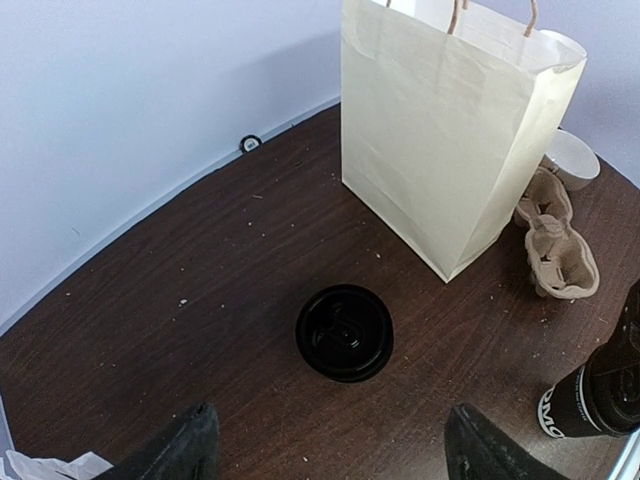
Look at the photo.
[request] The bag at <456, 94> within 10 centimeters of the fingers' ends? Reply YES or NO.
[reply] NO
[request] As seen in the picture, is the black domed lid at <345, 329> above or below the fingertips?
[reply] above
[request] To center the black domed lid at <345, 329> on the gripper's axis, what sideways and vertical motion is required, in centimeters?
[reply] 1.3 centimeters right / 11.3 centimeters down
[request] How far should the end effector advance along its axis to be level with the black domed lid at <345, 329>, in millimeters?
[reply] approx. 195 millimeters
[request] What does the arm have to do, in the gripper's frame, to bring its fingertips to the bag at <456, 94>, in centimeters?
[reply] 9.1 centimeters right / 10.1 centimeters up / 18.3 centimeters forward
